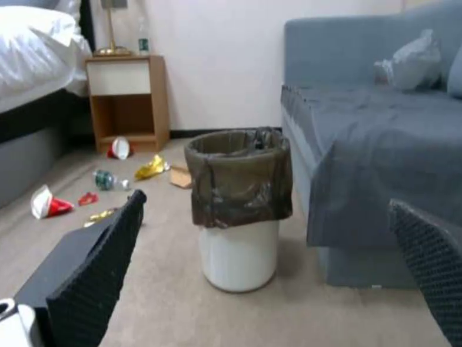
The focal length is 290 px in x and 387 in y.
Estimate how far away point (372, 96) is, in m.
0.997
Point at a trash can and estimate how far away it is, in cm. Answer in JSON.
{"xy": [239, 169], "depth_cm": 58.3}
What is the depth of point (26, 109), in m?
1.250
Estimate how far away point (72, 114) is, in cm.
159.7
